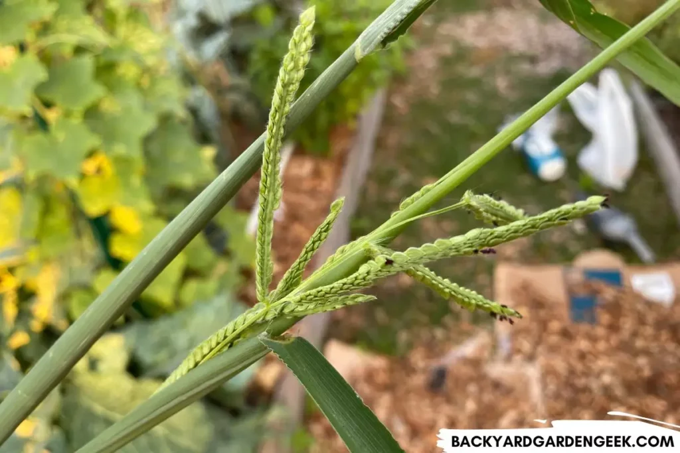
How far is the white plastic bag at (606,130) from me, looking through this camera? roughly 1.76 m
